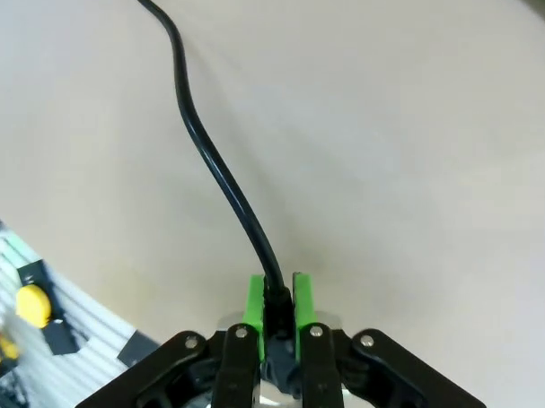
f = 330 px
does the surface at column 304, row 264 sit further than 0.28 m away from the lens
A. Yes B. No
B. No
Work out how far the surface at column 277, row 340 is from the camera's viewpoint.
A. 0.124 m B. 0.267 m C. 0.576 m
A. 0.124 m
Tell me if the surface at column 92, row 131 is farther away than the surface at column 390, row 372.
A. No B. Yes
B. Yes
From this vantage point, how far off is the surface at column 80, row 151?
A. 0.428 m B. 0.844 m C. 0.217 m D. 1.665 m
C. 0.217 m
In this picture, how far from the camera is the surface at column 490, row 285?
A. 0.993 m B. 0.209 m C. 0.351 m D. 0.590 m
B. 0.209 m
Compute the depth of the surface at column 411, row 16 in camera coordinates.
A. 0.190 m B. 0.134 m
A. 0.190 m
